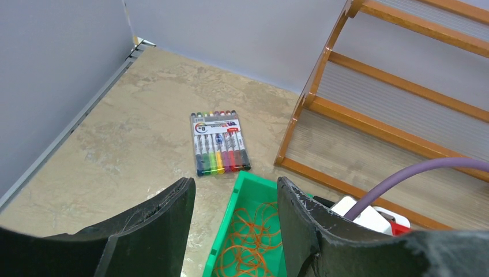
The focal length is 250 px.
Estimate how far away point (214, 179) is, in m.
0.456
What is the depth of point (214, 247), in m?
0.320
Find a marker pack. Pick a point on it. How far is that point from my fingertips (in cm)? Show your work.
Where the fingertips would meet: at (235, 182), depth ≈ 14.8 cm
Marker pack: at (219, 149), depth ≈ 47.9 cm
Forward = object depth - fingertip depth = 47.9 - 14.8 = 33.1 cm
Right of the fingertips ≈ -4.7 cm
Down from the fingertips ≈ -0.8 cm
Distance = √(forward² + right² + down²) = √(33.1² + (-4.7)² + (-0.8)²) = 33.4 cm
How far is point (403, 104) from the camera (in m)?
0.463
